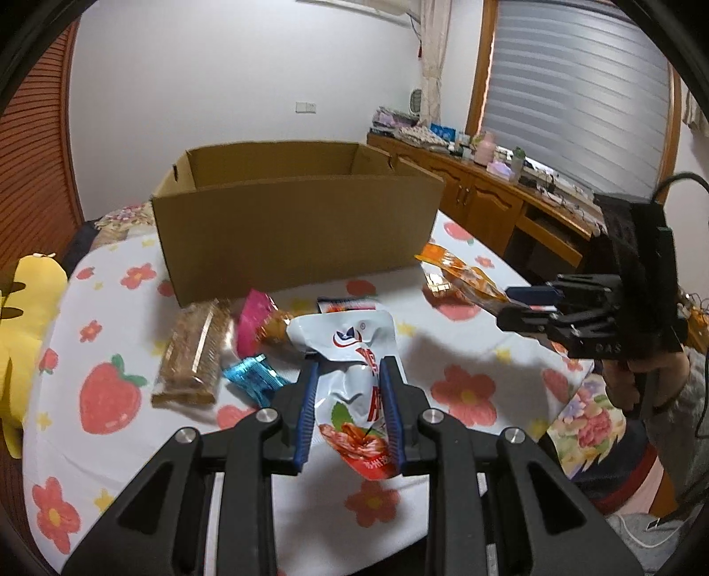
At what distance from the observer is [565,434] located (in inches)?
16.22

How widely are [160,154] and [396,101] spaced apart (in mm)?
2036

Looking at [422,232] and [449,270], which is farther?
[422,232]

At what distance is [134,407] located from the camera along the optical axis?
0.497 feet

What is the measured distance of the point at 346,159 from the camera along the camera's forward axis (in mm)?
450

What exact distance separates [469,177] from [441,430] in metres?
1.631

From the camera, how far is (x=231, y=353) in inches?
7.97

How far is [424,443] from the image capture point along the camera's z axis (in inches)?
2.80

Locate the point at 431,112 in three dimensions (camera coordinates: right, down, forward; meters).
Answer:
(0.635, -1.449, 1.754)

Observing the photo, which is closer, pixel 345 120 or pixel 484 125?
pixel 484 125

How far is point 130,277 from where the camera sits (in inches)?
10.50

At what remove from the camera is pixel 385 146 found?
1.975 metres

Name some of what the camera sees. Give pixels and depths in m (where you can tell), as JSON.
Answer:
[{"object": "floral table", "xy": [465, 391], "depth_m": 0.214}, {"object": "brown bar", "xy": [194, 358], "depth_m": 0.170}, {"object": "blue packet", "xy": [253, 379], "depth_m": 0.183}, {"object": "pink packet", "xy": [255, 322], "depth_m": 0.213}, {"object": "yellow cushion", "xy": [27, 336]}, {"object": "white-and-red snack pouch", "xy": [350, 336], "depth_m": 0.124}]

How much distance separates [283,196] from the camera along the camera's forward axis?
21.7cm

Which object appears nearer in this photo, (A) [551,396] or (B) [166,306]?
(A) [551,396]

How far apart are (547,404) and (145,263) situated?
0.509m

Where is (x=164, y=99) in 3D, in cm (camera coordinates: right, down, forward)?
(-129.5, -134.3, 116.7)

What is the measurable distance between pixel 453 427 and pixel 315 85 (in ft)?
7.588
